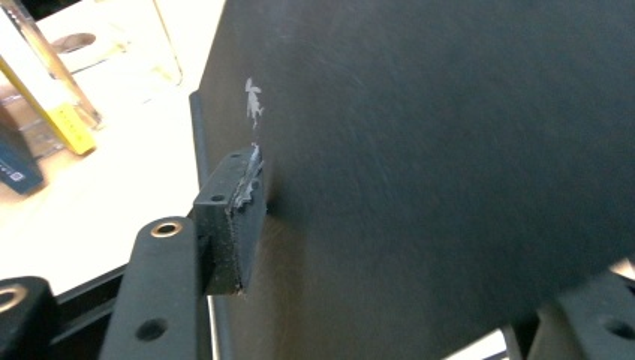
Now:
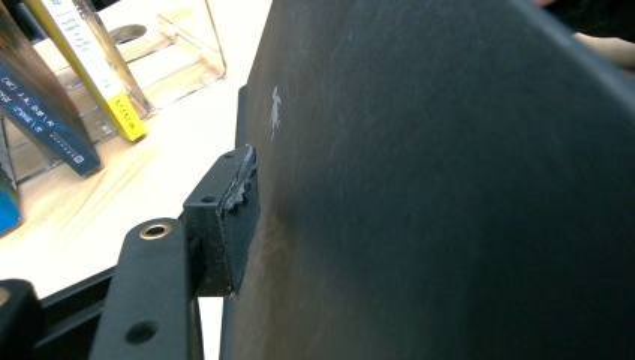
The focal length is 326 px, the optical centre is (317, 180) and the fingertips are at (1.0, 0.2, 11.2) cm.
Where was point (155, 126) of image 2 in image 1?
[106, 138]
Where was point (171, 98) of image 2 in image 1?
[124, 107]
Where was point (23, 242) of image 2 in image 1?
out of view
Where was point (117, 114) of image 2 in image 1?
[61, 127]
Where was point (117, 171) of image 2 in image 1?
[64, 187]
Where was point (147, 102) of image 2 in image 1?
[96, 113]
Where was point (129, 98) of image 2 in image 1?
[76, 109]
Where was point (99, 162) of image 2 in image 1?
[42, 179]
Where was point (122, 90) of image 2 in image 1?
[66, 101]
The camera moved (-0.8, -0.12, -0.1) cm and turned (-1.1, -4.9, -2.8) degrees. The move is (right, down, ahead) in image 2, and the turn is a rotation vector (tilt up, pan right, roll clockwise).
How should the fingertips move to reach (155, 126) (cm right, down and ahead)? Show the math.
Match in image 1: (106, 138)
Lens distortion: small
Corrected for the turn = (106, 138) rotated by (1.1, 4.9, 2.8) degrees = (145, 125)
Disparity in x = 145 − 155 = -10 px
Pixels from centre = 145 − 317 = -172 px
Depth = (focal length × move right − pixels from centre × move ahead) / disparity = (326 × (-0.8) − (-172) × (-0.1)) / (-10) = (-260.8 − 17.2) / (-10) = -278 / (-10) = 27.8 cm
Right of the camera ≈ -14.0 cm
Down from the camera ≈ -4.6 cm
Offset = (right, down, depth) − fingertips = (-14.0, -4.6, 27.8) − (1.0, 0.2, 11.2) = (-15.0, -4.8, 16.6) cm
Would closing now pinch that exact spot? no
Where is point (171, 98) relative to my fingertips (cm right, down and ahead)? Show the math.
Match in image 1: (124, 107)
Lens distortion: small
Corrected for the turn = (124, 107) rotated by (1.1, 4.9, 2.8) degrees = (163, 95)
Disparity in x = 163 − 171 = -8 px, too small to triangulate
Estimated depth ≈ 29.5 cm
Right of the camera = (x − centre x) × depth / focal length = (171 − 317) × 29.5 / 326 = -13.2 cm
Down from the camera = (y − centre y) × depth / focal length = (98 − 180) × 29.5 / 326 = -7.4 cm
Offset = (right, down, depth) − fingertips = (-13.2, -7.4, 29.5) − (1.0, 0.2, 11.2) = (-14.2, -7.6, 18.3) cm
Would closing now pinch that exact spot? no
